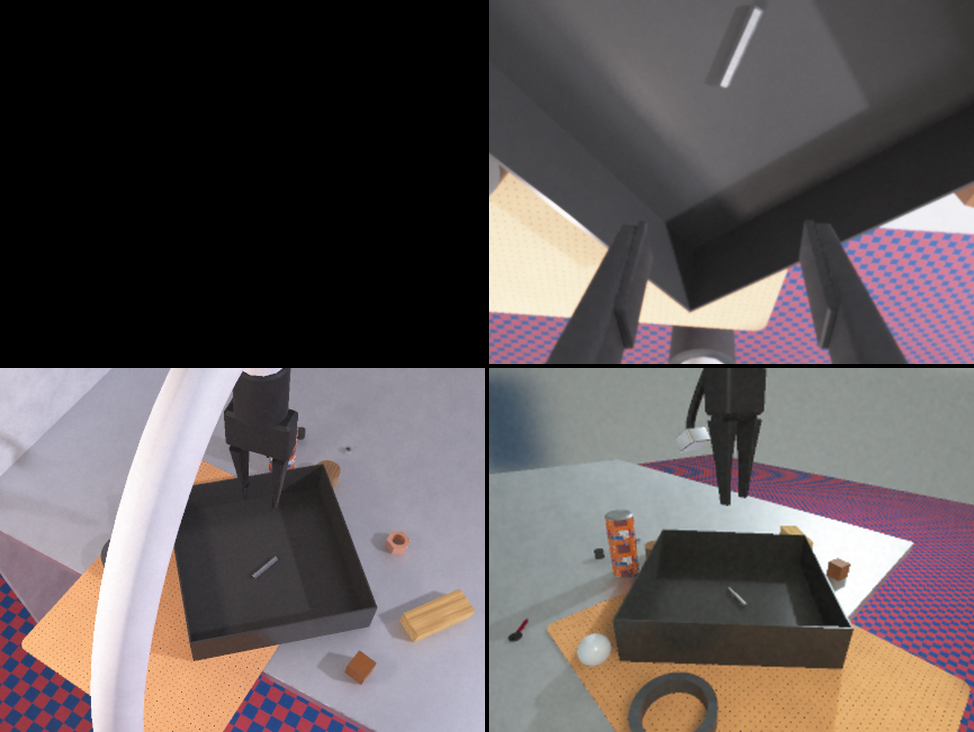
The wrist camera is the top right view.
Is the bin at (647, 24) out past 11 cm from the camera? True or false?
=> true
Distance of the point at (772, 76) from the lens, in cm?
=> Seen from the camera, the point at (772, 76) lies at a depth of 27.4 cm.
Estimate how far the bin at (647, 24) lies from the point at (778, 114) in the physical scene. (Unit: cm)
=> The vector from the point at (778, 114) to the bin at (647, 24) has a length of 12.2 cm.
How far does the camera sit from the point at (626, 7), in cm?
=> From where the picture was taken, the point at (626, 7) is about 24.0 cm away.
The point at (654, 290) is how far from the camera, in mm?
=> From the viewpoint of this photo, the point at (654, 290) is 430 mm away.
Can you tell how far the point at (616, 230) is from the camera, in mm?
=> Along the camera's viewing axis, the point at (616, 230) is 293 mm out.
